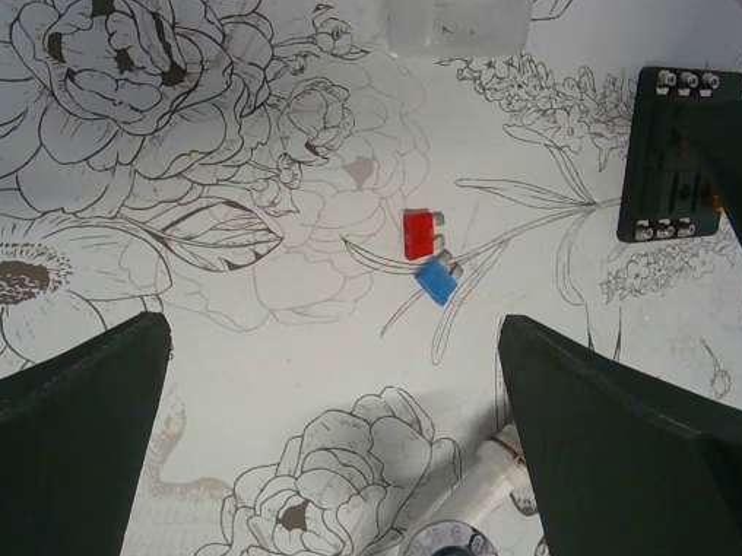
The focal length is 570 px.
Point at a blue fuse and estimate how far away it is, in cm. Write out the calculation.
Pixel: (437, 276)
Opposite edges: (426, 291), (458, 264)
Apparent size = √((458 − 426)² + (291 − 264)²) = 42 px
Real size ≈ 1.9 cm
Depth = focal length × real size ÷ apparent size = 570 × 1.9 ÷ 42 = 25.8 cm
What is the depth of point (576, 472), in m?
0.103
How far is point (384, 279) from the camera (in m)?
0.241
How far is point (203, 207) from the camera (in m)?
0.204
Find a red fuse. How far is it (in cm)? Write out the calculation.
Pixel: (421, 240)
Opposite edges: (422, 211), (425, 256)
Apparent size = √((425 − 422)² + (256 − 211)²) = 45 px
Real size ≈ 1.9 cm
Depth = focal length × real size ÷ apparent size = 570 × 1.9 ÷ 45 = 24.1 cm
